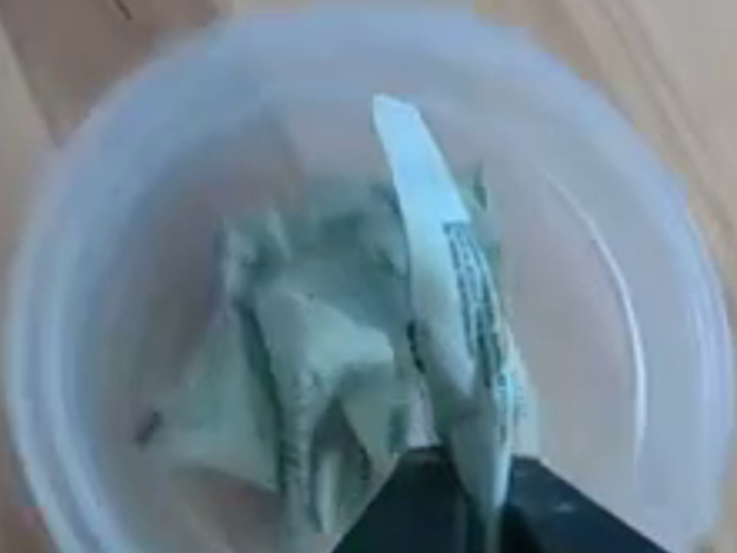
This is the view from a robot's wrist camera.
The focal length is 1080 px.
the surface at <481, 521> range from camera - 9 centimetres.
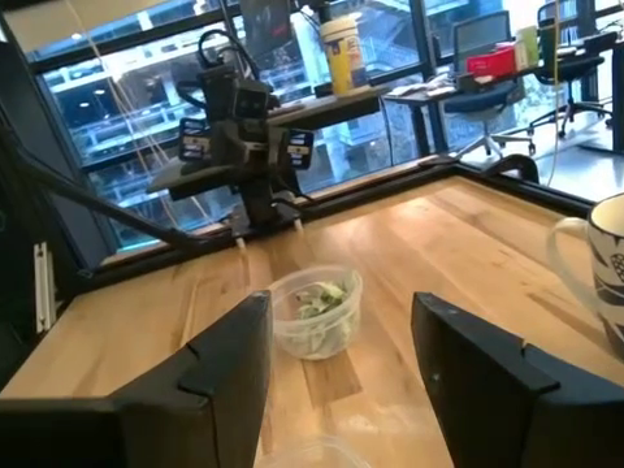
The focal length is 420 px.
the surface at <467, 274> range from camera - 47 centimetres.
